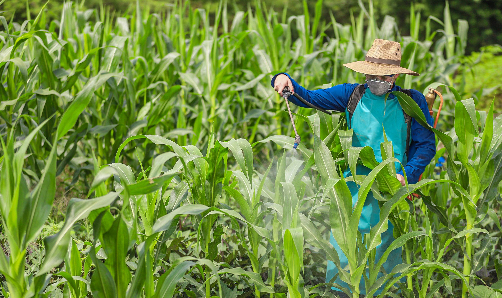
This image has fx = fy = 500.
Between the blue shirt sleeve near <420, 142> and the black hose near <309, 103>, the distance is 0.59 metres.
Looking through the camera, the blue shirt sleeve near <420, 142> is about 2.51 metres away.
